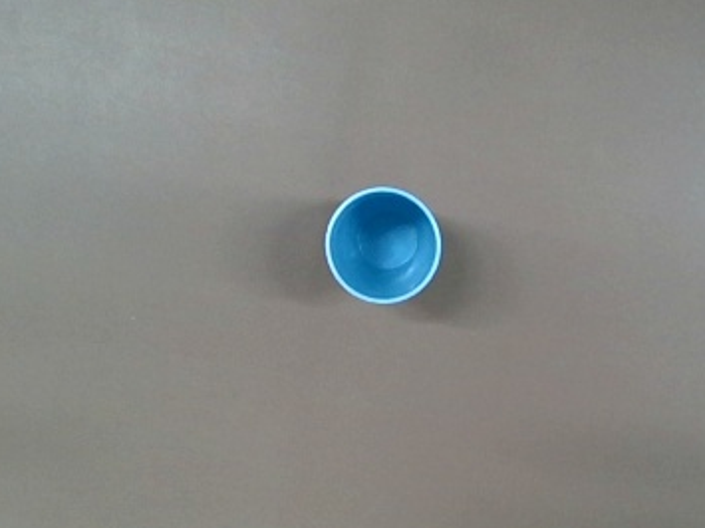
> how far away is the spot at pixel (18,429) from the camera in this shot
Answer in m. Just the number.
0.663
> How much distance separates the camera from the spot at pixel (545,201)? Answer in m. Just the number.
0.614
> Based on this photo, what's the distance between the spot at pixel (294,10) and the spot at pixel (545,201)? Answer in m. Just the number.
0.249
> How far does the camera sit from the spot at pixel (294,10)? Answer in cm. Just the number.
61.9
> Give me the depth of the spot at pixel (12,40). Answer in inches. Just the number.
25.1
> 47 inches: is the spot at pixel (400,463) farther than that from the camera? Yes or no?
no
